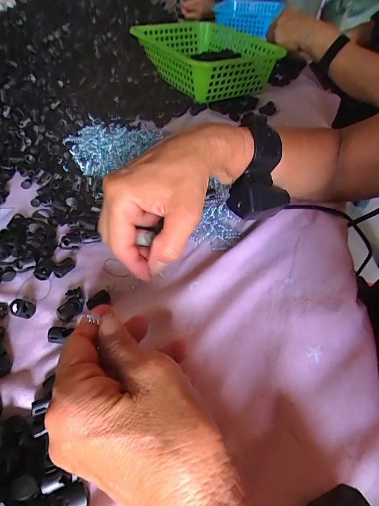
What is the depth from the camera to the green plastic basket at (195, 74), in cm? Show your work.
Edges: (129, 32), (269, 79)
Real size across the line of sight ≈ 32.4 cm
Size in pixels = sqrt((269 - 129)^2 + (79 - 32)^2) = 148 px
Focal length ≈ 300 px
Depth = focal length * real size / size in pixels = 300 * 32.4 / 148 = 65.7 cm
